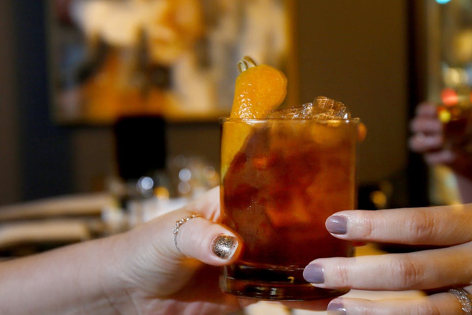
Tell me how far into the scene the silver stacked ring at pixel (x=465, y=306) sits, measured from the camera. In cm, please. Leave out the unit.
49.2
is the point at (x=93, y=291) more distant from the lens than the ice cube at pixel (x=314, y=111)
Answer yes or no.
yes
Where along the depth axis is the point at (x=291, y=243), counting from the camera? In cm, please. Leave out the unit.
51.5
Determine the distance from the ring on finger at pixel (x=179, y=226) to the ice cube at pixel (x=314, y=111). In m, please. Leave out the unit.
0.098
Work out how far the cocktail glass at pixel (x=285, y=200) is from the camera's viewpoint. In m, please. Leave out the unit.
0.512
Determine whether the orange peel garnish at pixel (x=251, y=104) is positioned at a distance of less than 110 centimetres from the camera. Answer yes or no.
yes
